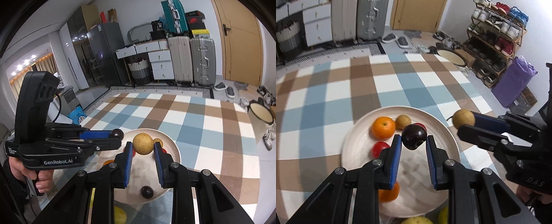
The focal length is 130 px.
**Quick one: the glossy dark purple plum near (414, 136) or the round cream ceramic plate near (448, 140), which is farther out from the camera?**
the round cream ceramic plate

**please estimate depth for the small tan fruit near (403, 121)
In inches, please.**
8.9 inches

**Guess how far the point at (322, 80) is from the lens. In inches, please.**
10.6 inches

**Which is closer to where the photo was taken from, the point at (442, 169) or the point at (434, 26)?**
the point at (442, 169)

